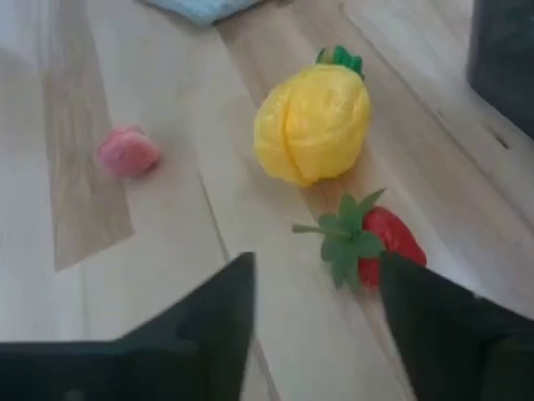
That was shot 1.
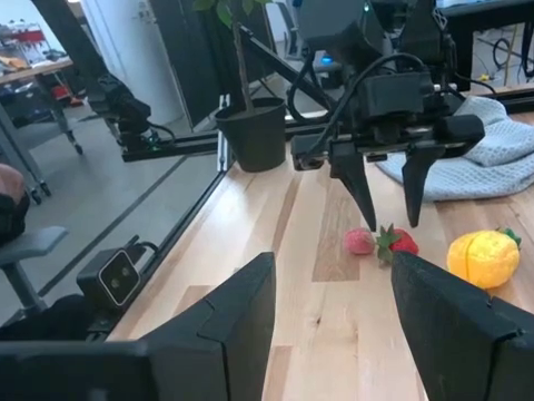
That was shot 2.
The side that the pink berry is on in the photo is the right.
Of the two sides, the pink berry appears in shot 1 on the left.
